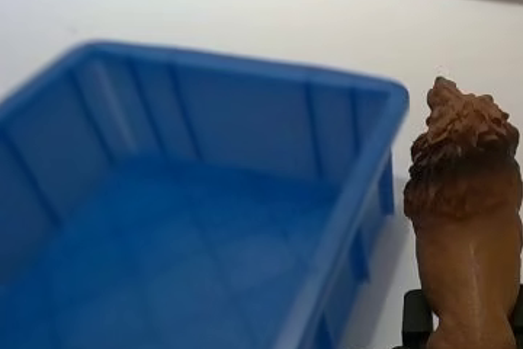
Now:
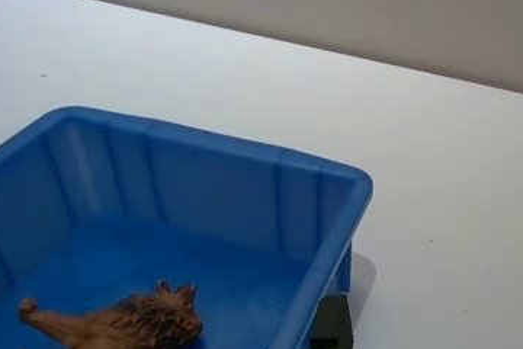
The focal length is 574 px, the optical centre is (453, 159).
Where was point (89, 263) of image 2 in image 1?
[129, 201]
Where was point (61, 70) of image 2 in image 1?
[88, 21]
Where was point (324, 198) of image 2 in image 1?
[360, 114]
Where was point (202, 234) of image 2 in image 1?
[239, 167]
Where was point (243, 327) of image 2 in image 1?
[287, 254]
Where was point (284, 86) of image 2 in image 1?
[310, 20]
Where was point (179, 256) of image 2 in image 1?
[217, 189]
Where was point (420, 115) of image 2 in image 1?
[453, 38]
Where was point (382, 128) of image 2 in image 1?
[415, 54]
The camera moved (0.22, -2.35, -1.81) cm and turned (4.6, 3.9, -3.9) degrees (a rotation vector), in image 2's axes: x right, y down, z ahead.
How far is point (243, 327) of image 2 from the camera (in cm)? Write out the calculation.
In image 1: (287, 254)
Lens distortion: small
With the camera's turn undone = (287, 254) rotated by (-4.6, -3.9, 3.9) degrees = (233, 291)
Disparity in y = 291 − 327 = -36 px
Pixels from centre = 291 − 159 = 132 px
Depth = (focal length × move down − pixels from centre × move ahead) / disparity = (574 × (-2.35) − 132 × (-1.81)) / (-36) = (-1348.9 − (-238.92)) / (-36) = -1109.98 / (-36) = 30.8 cm
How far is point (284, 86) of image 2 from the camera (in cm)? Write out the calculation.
In image 1: (310, 20)
Lens distortion: small
With the camera's turn undone = (310, 20) rotated by (-4.6, -3.9, 3.9) degrees = (279, 55)
Disparity in y = 55 − 86 = -31 px
Pixels from centre = 55 − 159 = -104 px
Depth = (focal length × move down − pixels from centre × move ahead) / disparity = (574 × (-2.35) − (-104) × (-1.81)) / (-31) = (-1348.9 − 188.24) / (-31) = -1537.14 / (-31) = 49.6 cm
